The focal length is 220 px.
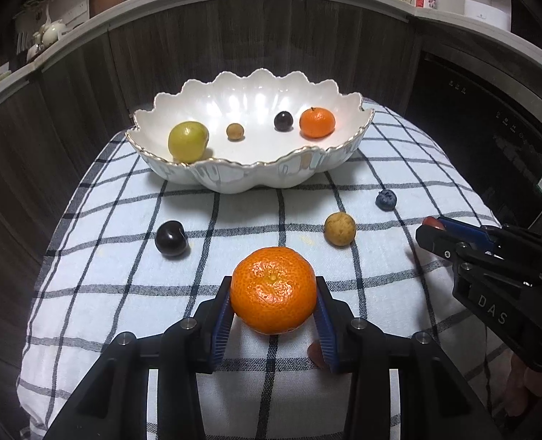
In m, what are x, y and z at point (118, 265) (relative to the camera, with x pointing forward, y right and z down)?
(0.159, -0.134, 0.039)

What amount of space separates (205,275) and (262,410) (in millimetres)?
105

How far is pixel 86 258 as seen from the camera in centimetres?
16.1

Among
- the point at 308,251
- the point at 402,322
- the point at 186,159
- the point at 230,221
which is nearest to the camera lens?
the point at 402,322

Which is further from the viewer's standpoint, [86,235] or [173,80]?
[173,80]

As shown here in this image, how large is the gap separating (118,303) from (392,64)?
89.4cm

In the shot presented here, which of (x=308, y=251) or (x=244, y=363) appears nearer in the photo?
(x=244, y=363)

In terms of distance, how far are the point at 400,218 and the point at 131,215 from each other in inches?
10.68

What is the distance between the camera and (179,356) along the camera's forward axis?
0.187 feet

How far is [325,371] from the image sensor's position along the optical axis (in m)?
0.110

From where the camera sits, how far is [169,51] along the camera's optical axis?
461 millimetres

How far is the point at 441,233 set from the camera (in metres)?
0.121

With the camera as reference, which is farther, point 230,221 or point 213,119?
point 213,119

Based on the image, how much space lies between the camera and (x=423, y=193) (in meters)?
0.214

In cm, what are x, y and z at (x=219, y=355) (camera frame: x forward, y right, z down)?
(7.1, -2.0, 5.1)

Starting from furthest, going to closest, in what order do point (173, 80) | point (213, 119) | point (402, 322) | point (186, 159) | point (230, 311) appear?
point (173, 80) → point (213, 119) → point (186, 159) → point (402, 322) → point (230, 311)

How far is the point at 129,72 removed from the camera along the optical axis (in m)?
0.476

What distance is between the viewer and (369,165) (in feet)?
0.816

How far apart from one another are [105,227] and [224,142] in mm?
177

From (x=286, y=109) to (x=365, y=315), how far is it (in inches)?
12.10

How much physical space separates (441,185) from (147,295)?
338 mm

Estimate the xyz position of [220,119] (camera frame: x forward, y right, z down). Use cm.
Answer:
(31.3, -7.8, -15.5)

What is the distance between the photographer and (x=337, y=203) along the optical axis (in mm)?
207
